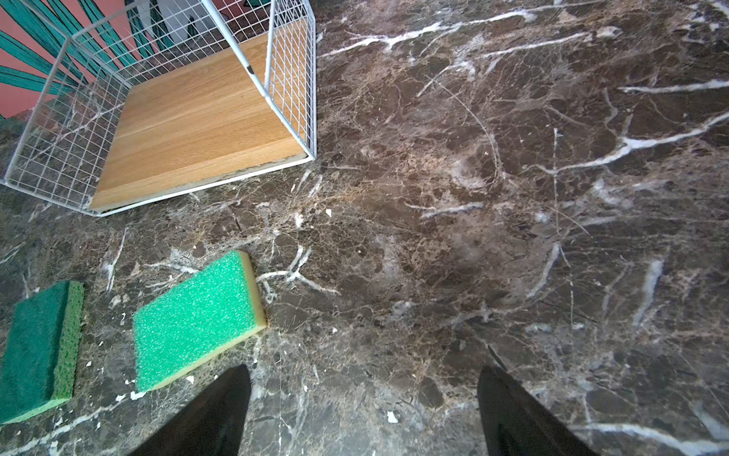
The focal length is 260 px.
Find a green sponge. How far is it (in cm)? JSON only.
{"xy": [209, 314], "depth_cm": 21.8}
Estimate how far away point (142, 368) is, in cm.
22.0
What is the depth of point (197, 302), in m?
0.23
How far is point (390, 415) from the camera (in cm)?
17.6
